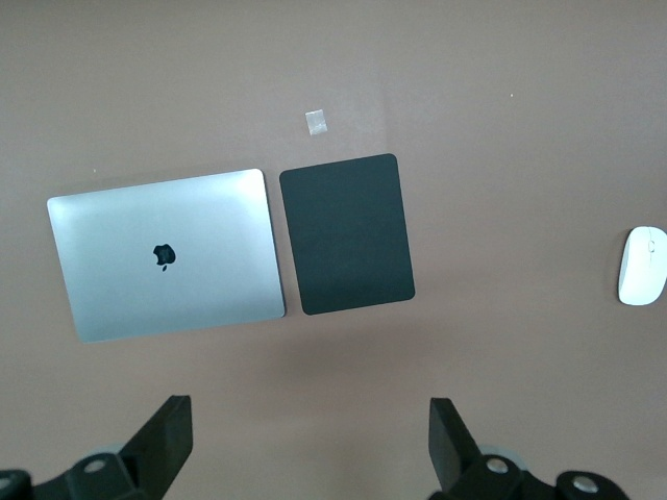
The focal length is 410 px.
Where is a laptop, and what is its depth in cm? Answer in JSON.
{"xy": [172, 255], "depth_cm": 56.5}
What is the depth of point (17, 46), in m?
0.534
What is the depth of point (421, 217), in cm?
56.7
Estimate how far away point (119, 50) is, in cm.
53.4
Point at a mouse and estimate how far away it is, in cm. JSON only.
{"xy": [642, 278], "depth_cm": 56.6}
